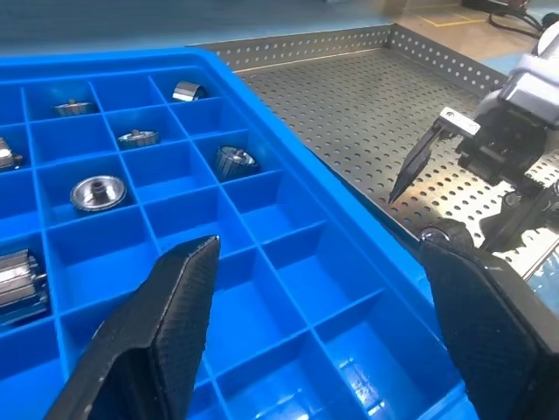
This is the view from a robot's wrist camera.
Of the point at <363, 191> and the point at <367, 311>, which has the smaller depth?
A: the point at <363, 191>
B: the point at <367, 311>
B

Tell me the distance from the viewpoint to the point at <100, 178>.
A: 425 millimetres
B: 232 millimetres
B

What's the distance to the point at <127, 263> from the camera position?
A: 84 millimetres
B: 134 millimetres
C: 341 millimetres
D: 214 millimetres
D

does the point at <228, 72> exceed 780 millimetres in distance from the camera
A: No
B: Yes
A

I need the actual distance from the point at <367, 311> to the point at <81, 216>, not the on-screen one.
A: 189 millimetres
B: 87 millimetres
C: 410 millimetres
D: 40 millimetres
A

